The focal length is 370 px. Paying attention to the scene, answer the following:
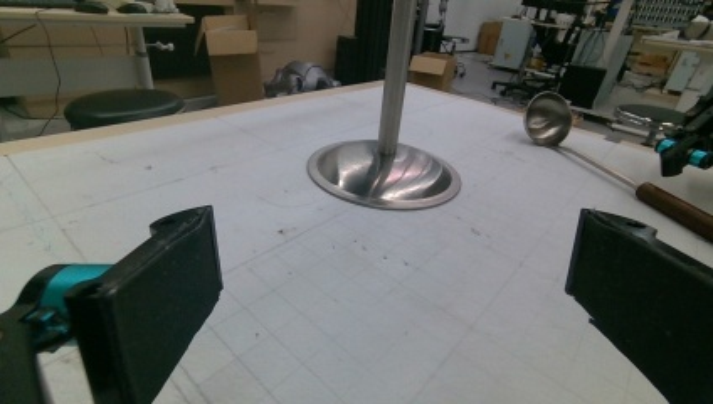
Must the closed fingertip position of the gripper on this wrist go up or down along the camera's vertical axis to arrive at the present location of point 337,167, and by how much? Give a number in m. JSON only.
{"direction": "up", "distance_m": 0.041}

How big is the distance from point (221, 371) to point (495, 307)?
0.156 m

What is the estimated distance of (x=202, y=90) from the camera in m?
2.389

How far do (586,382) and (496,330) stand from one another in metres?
0.046

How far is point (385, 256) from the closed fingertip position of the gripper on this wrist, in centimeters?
14.3

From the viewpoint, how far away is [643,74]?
134.02 inches

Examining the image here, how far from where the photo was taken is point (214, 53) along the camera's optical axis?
2.050m

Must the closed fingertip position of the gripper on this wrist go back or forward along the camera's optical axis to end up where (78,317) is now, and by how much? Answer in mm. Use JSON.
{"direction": "back", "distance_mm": 59}

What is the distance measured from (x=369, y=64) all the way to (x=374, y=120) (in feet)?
8.463

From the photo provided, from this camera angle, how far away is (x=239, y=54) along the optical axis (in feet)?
7.068

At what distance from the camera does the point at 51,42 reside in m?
1.671

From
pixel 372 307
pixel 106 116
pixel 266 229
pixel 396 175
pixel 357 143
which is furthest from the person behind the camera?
pixel 106 116

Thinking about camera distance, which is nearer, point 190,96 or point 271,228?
point 271,228

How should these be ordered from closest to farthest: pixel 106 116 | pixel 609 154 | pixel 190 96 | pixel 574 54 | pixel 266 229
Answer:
pixel 266 229 → pixel 609 154 → pixel 106 116 → pixel 190 96 → pixel 574 54

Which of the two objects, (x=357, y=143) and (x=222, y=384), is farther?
(x=357, y=143)

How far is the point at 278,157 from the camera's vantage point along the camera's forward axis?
38.3 cm

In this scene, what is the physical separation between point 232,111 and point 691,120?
0.528 metres

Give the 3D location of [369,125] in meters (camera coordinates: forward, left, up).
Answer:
(0.508, -0.017, 0.107)

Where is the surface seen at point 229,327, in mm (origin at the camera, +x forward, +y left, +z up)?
(186, 65, -64)

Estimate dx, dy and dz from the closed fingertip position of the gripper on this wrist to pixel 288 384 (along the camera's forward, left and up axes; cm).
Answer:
(4.9, 4.0, -7.4)

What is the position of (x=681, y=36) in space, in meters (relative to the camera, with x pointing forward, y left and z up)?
(2.697, -2.414, 1.232)

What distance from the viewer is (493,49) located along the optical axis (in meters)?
4.111

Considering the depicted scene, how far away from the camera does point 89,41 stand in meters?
1.749

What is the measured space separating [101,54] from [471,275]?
2156mm

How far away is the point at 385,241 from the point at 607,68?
373.2 cm

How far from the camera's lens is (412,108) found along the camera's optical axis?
62.9 centimetres

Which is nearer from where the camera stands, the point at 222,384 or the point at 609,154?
the point at 222,384
